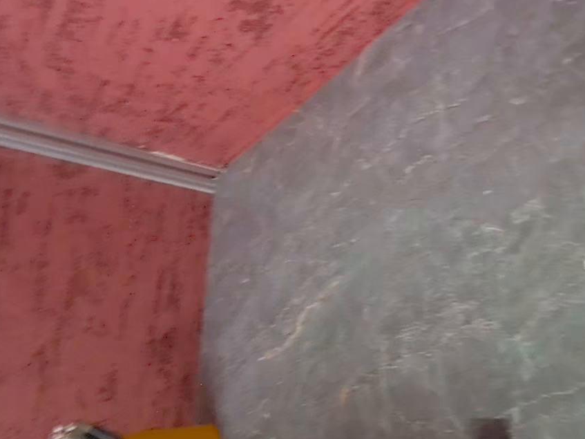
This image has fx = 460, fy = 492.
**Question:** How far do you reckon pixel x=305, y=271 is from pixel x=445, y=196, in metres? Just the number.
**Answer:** 0.223

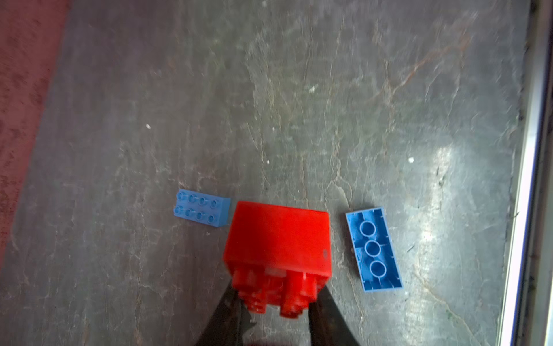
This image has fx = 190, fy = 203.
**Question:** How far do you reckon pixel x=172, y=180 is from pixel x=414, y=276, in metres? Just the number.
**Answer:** 0.296

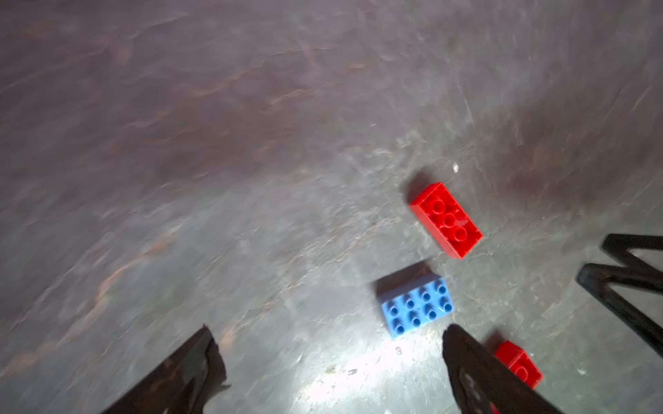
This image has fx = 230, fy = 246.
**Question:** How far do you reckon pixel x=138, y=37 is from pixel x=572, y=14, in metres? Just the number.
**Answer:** 0.461

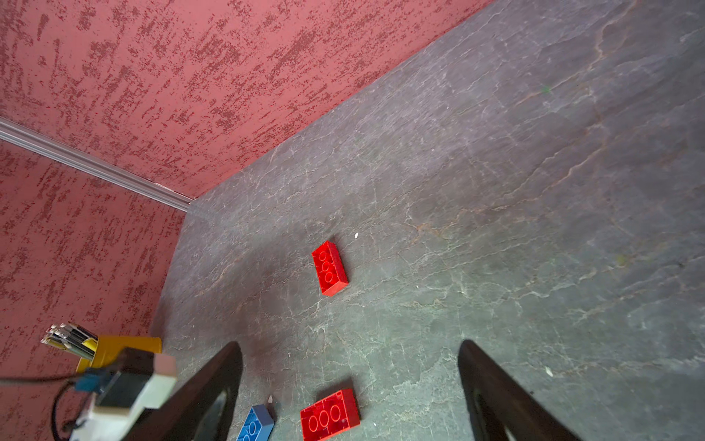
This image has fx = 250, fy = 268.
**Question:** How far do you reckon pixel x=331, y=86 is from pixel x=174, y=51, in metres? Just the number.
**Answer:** 0.271

